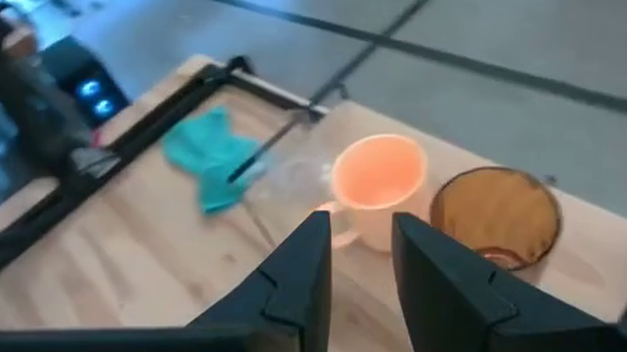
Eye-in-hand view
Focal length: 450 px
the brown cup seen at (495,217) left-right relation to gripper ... right
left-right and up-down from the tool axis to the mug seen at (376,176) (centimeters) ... 3 right, then 11 down
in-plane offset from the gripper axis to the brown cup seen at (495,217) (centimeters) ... 12 right, then 11 down
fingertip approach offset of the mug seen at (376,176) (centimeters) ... 30
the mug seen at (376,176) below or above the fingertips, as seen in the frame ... above
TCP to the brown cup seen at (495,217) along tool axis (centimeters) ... 21
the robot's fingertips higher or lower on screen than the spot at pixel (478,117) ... lower
